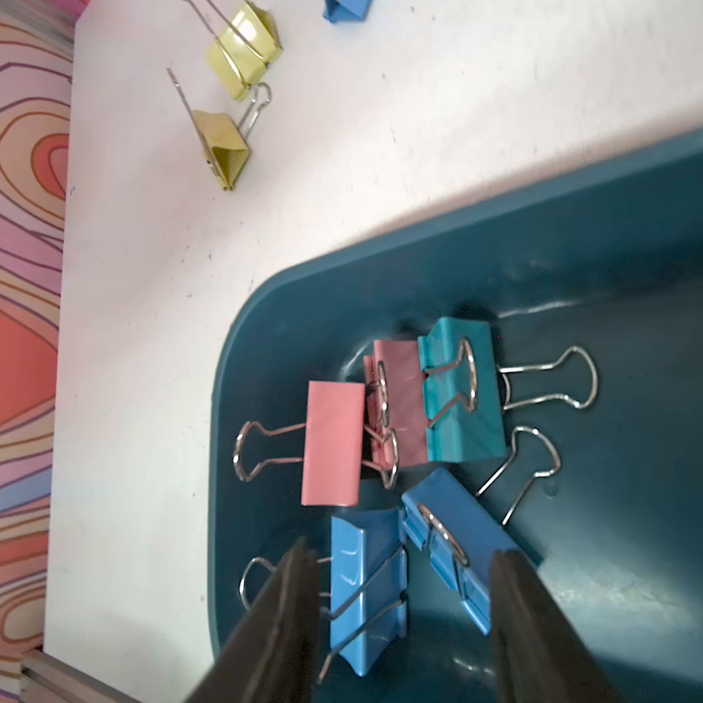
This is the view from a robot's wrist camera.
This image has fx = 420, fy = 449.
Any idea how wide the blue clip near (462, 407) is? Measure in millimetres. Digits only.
30
